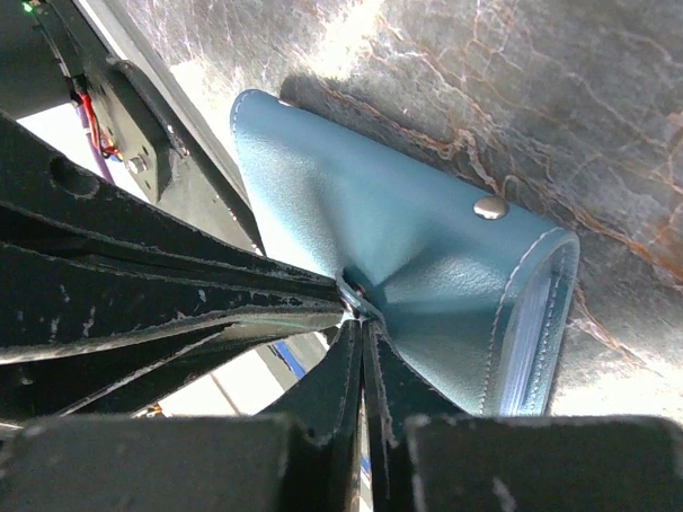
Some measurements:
1. Fingertips to the metal snap stud at column 490, row 208: how far?
2.6 inches
